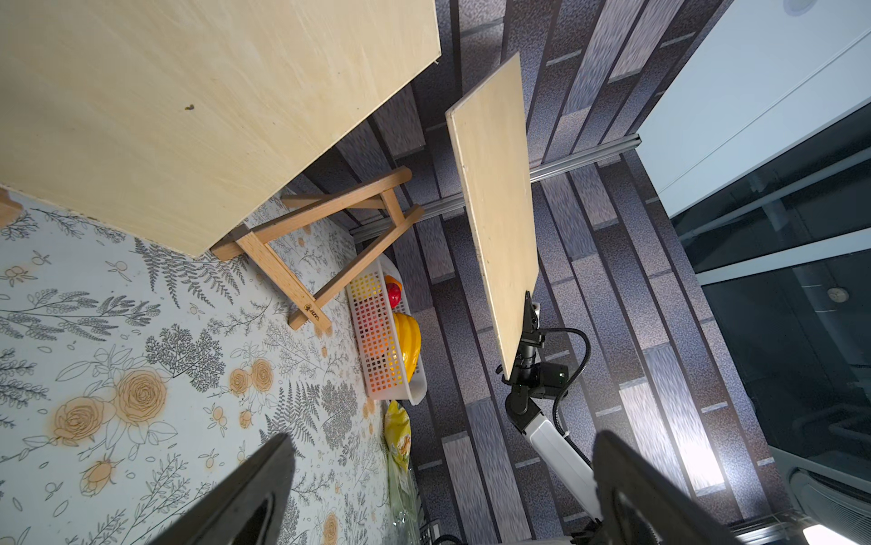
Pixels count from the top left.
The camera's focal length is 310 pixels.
Q: Lateral offset, tool tip to the bare wooden easel @ [370, 195]?
A. left 10.0 cm
B. right 10.0 cm
A: A
Q: How far forward of the tool tip is the bare wooden easel @ [370, 195], along the tool axis?
A. 65.4 cm
B. 37.8 cm
A: B
